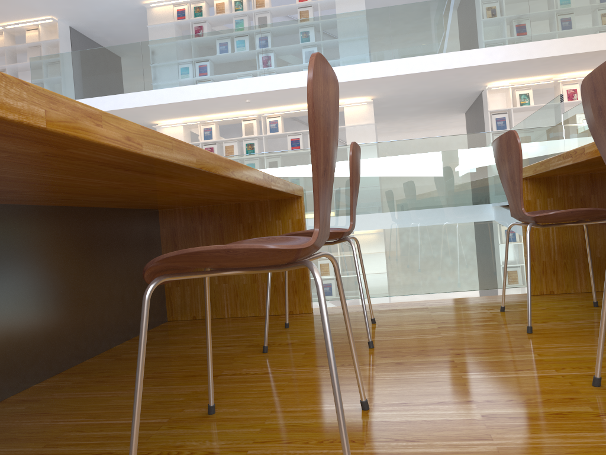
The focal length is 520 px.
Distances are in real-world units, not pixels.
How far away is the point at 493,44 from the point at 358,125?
230cm

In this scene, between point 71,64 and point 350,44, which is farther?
point 71,64

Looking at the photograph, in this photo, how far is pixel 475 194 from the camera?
2.56 meters

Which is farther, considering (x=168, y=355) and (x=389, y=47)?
(x=389, y=47)

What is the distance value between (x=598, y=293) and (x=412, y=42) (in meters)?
5.56

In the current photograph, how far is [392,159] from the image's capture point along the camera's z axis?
8.49ft

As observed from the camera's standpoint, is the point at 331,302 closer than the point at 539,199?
No

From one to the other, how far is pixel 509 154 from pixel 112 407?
1.50 metres

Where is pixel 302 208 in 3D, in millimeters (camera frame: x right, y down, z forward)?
(-1, -89, 2492)

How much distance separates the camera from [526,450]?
3.01 ft

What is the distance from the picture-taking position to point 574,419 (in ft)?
3.38

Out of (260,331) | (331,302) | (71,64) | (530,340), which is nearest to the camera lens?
(530,340)

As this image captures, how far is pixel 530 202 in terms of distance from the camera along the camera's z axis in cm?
248

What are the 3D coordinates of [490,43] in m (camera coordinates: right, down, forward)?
(2.51, -2.46, 7.03)

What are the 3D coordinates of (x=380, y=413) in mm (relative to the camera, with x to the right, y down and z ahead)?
(170, 406, 1145)

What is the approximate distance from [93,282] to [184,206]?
0.65 metres

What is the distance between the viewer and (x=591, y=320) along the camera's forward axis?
1.88 m

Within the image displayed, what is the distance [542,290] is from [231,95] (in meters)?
5.85

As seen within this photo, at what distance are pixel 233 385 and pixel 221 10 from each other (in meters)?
8.37

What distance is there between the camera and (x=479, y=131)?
29.4 feet

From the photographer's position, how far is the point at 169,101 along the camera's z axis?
762 cm

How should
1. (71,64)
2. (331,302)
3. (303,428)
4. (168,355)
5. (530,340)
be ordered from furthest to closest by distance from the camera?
(331,302), (71,64), (168,355), (530,340), (303,428)

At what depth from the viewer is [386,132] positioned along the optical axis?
11.8 meters
